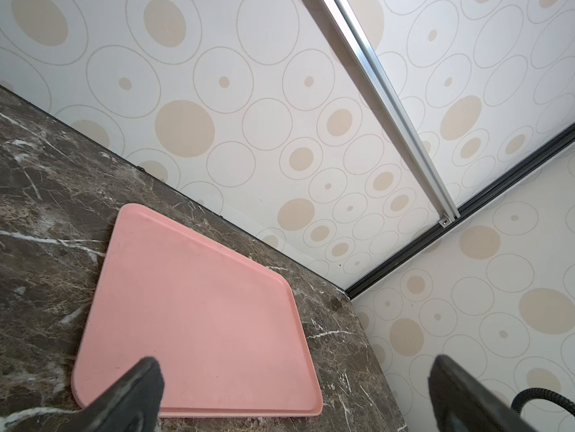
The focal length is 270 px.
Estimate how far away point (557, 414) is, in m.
0.58
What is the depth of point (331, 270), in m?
0.92
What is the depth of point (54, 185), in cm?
34.0
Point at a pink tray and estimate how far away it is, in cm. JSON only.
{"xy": [188, 304], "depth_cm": 38.3}
